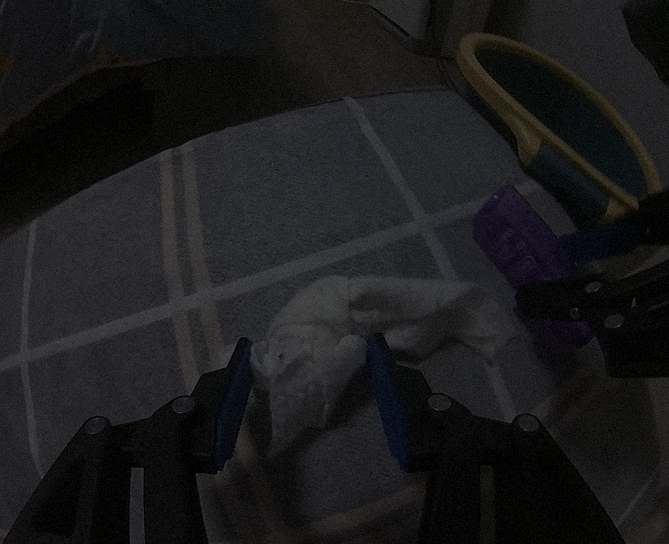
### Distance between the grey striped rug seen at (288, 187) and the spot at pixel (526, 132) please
0.163m

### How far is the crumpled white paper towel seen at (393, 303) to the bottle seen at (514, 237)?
0.073m

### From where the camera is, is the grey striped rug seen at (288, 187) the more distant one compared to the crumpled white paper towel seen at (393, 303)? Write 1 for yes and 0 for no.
1

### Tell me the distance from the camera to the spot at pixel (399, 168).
0.173m

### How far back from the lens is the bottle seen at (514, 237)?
0.134m

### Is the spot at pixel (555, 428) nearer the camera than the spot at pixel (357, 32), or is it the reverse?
The spot at pixel (555, 428)

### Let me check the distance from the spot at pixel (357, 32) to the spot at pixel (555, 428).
1.039m

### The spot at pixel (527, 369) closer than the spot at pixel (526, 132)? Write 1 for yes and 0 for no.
1

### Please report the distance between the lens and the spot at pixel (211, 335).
0.129m

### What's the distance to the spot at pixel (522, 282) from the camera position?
0.136m

